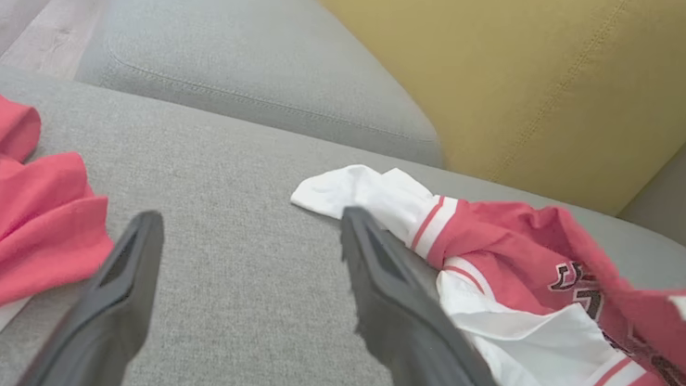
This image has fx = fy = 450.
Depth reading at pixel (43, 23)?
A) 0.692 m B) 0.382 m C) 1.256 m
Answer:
C
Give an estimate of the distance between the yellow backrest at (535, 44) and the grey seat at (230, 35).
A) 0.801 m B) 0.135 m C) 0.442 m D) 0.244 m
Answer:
C
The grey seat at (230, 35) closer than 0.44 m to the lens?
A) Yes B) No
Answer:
B
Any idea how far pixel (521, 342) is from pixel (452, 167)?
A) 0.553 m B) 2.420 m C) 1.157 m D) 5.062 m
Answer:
A
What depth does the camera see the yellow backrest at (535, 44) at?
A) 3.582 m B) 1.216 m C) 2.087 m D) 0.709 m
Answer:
D
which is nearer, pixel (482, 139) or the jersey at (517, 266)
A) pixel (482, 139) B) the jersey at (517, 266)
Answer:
B
